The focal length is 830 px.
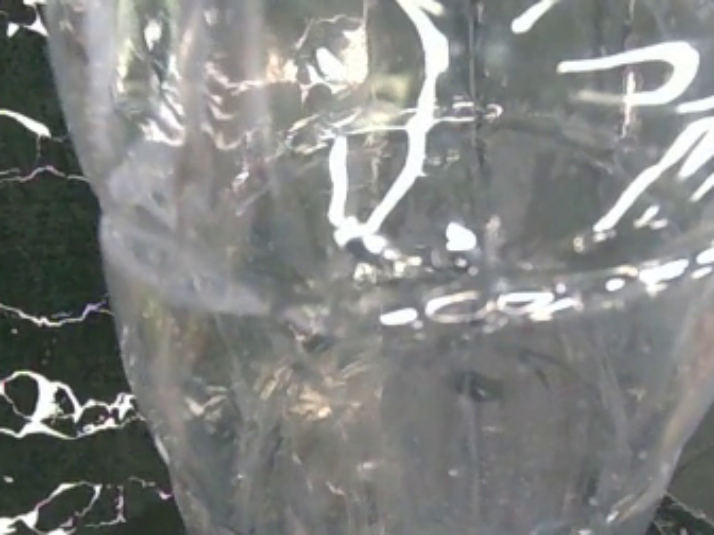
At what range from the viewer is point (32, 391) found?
332 millimetres

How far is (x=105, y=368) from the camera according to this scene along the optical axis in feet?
1.093

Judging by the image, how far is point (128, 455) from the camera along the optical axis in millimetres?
336

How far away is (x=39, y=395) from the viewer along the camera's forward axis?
0.332m

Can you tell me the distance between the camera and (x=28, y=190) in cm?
32.5

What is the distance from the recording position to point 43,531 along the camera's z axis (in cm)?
33.8

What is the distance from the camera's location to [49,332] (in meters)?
0.330

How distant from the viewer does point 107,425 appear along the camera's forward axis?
1.099 feet
